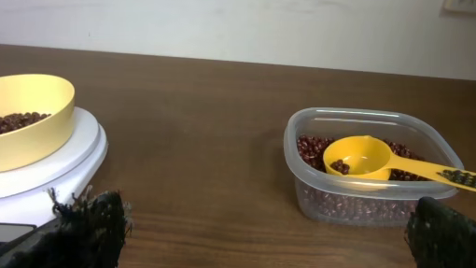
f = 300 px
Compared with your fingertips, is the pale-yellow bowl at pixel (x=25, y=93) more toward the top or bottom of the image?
Top
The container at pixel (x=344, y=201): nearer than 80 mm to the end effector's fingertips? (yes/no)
No
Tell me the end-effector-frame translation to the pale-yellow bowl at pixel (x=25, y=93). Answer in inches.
10.7 in left / 2.4 in down / 9.0 in forward
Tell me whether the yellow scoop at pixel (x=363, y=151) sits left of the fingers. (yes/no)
No
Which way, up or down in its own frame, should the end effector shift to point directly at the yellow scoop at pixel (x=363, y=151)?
Down
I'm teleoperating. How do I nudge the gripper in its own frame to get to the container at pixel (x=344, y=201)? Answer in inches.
2.5 in right / 4.7 in down / 5.2 in forward
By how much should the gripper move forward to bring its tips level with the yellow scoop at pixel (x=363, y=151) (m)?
0.192 m
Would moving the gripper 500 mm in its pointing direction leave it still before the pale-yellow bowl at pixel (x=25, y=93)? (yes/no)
No
